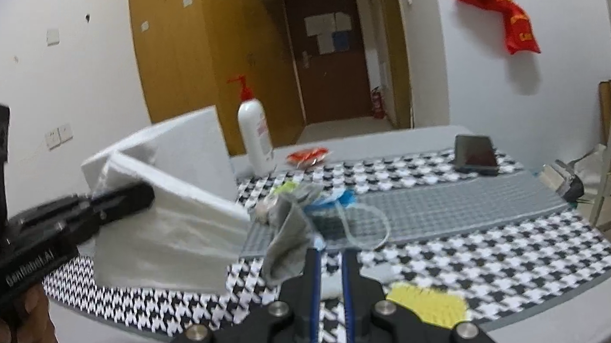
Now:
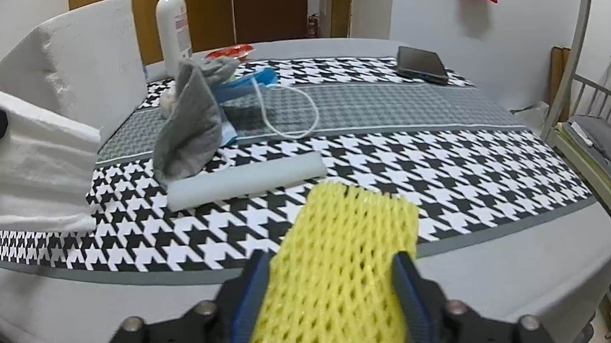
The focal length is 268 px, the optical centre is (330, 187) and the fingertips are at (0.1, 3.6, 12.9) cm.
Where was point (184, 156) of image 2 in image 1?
[286, 264]
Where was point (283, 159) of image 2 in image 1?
[364, 269]
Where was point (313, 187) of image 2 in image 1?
[385, 292]
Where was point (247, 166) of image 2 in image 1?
[336, 274]
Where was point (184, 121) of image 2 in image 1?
[286, 239]
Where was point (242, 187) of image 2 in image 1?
[333, 291]
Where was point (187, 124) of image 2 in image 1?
[288, 240]
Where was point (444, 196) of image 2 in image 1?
[483, 291]
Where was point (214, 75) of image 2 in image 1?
[306, 200]
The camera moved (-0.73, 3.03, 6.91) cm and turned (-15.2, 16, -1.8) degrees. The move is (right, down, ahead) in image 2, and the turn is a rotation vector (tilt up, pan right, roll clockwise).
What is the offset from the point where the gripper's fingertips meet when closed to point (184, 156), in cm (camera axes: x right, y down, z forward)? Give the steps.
Match in image 1: (286, 264)
Lens distortion: too large to triangulate
Depth ≈ 17.9 cm
Right of the camera ≈ -10.9 cm
Down from the camera ≈ -2.4 cm
Offset = (right, down, depth) − fingertips = (-10.9, -2.4, 17.9) − (0.1, 3.6, 12.9) = (-11.0, -6.0, 5.0) cm
Between the fingers? no
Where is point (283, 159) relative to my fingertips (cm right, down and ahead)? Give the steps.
Match in image 1: (364, 269)
Lens distortion: too large to triangulate
Depth ≈ 18.0 cm
Right of the camera = (x − centre x) × depth / focal length = (283 − 330) × 18.0 / 268 = -3.2 cm
Down from the camera = (y − centre y) × depth / focal length = (159 − 187) × 18.0 / 268 = -1.9 cm
Offset = (right, down, depth) − fingertips = (-3.2, -1.9, 18.0) − (0.1, 3.6, 12.9) = (-3.3, -5.5, 5.1) cm
Between the fingers? no
